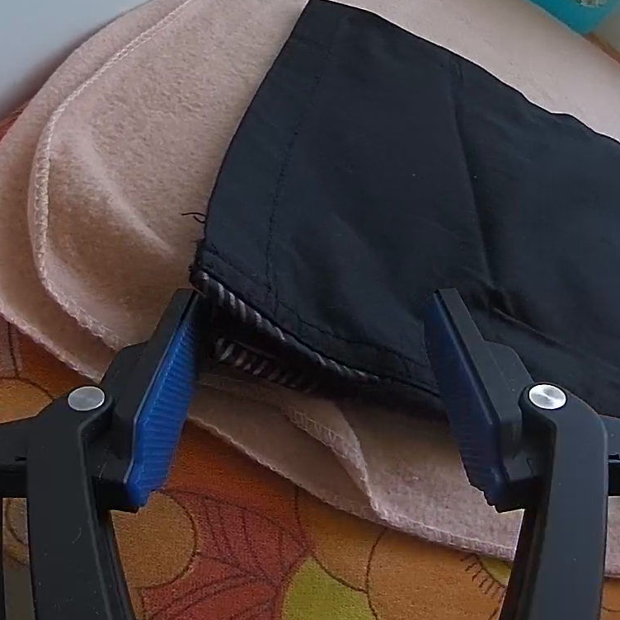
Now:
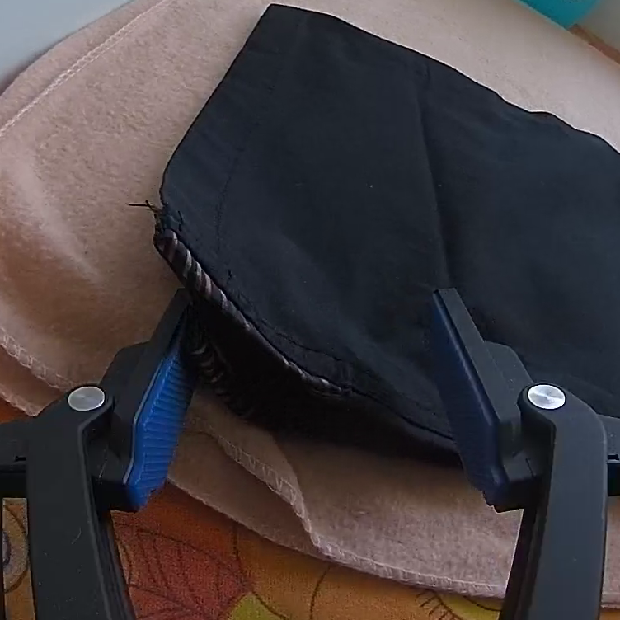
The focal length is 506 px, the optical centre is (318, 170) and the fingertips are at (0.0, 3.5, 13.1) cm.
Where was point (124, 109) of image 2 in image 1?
[177, 90]
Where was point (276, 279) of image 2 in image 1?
[324, 267]
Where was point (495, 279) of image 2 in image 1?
[529, 271]
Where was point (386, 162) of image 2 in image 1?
[426, 153]
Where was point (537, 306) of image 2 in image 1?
[567, 297]
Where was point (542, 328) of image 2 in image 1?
[571, 318]
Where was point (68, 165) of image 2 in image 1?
[126, 141]
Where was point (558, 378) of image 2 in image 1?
[578, 369]
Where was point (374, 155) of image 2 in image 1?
[416, 146]
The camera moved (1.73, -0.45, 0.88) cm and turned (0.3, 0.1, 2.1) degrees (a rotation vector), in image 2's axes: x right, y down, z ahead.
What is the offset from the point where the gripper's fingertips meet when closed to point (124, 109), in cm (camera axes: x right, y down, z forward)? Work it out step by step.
Match in image 1: (177, 90)
Lens distortion: too large to triangulate
Depth by eye ≈ 17.5 cm
Right of the camera ≈ -7.1 cm
Down from the camera ≈ -2.2 cm
From the fingertips = (right, down, depth) − fingertips = (-7.1, -2.2, 17.5) − (0.0, 3.5, 13.1) = (-7.1, -5.7, 4.4) cm
Is that point where the fingertips would close? no
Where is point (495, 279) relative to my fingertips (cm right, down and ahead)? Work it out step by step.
Match in image 1: (529, 271)
Lens distortion: too large to triangulate
Depth by eye ≈ 17.3 cm
Right of the camera ≈ 6.5 cm
Down from the camera ≈ 4.0 cm
From the fingertips = (right, down, depth) − fingertips = (6.5, 4.0, 17.3) − (0.0, 3.5, 13.1) = (6.5, 0.5, 4.2) cm
Is that point where the fingertips would close? no
